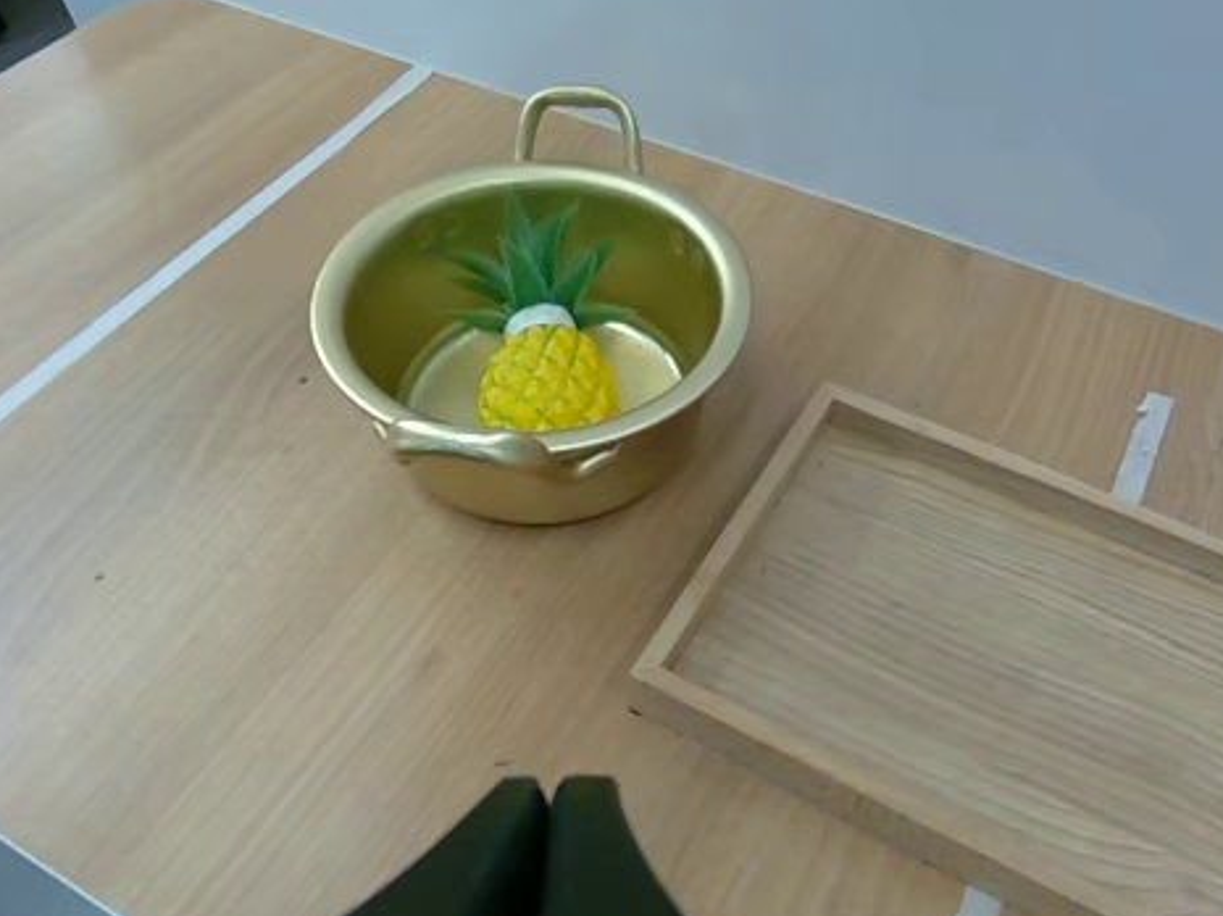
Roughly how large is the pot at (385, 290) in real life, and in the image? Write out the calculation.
True span ≈ 15.7 cm
Edges: (434, 183), (665, 477)
Apparent span = √((665 - 434)² + (477 - 183)²) = 374 px
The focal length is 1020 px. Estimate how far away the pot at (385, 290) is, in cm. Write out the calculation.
Distance from the camera = focal length × true span / apparent span = 1020 × 15.7 / 374 = 42.8 cm
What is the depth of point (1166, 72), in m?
0.41
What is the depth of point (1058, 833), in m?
0.33
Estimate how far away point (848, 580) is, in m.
0.38
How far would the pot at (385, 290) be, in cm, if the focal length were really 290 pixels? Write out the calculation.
Distance from the camera = focal length × true span / apparent span = 290 × 15.7 / 374 = 12.2 cm
